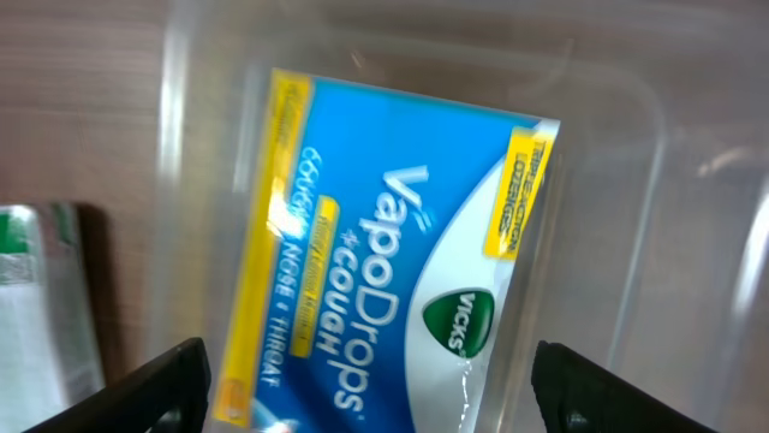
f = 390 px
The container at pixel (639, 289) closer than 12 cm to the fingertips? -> no
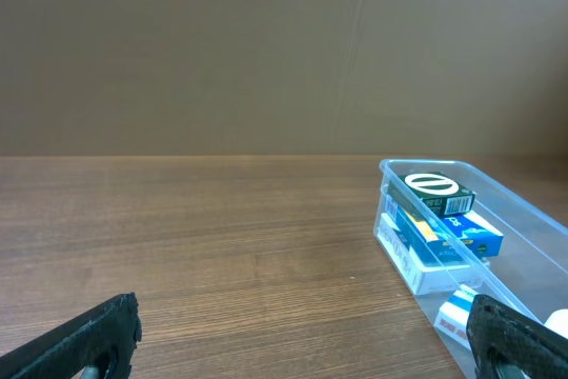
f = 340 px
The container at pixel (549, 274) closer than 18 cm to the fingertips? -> no
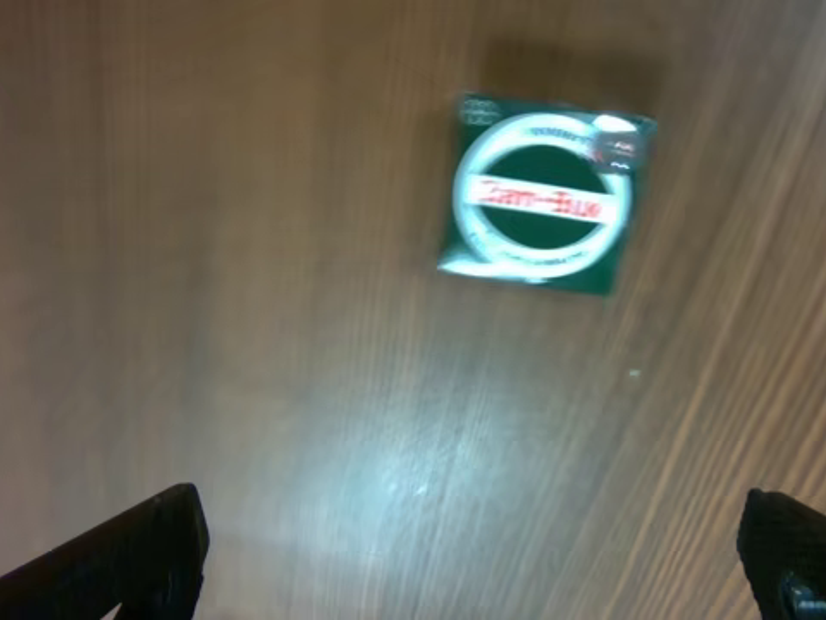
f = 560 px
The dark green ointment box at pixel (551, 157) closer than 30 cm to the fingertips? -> yes
